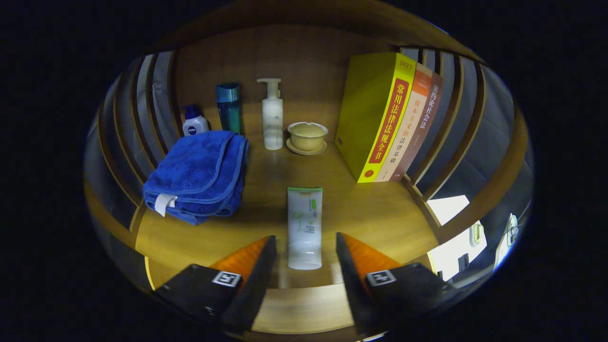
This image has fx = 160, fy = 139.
I'd like the distance from the camera to the tube located at <304, 226>.
A. 4 centimetres B. 18 centimetres C. 8 centimetres D. 2 centimetres
B

Need depth of pixel <421, 232> from the camera.
A. 20 centimetres B. 9 centimetres C. 2 centimetres D. 4 centimetres
A

Tell me the distance from the viewpoint to the teal bottle located at <229, 106>.
A. 12 centimetres B. 125 centimetres C. 57 centimetres D. 26 centimetres
D

Give me the direct distance from the upright books located at <386, 119> to the desk located at <379, 213>.
A. 4 centimetres B. 17 centimetres C. 8 centimetres D. 2 centimetres
B

How far does the desk located at <379, 213> lie from the point of view of this shot?
A. 13 centimetres B. 23 centimetres
B

How far do you reckon the pump bottle located at <272, 116> is from the teal bottle located at <229, 106>?
A. 42 centimetres B. 10 centimetres C. 20 centimetres
B

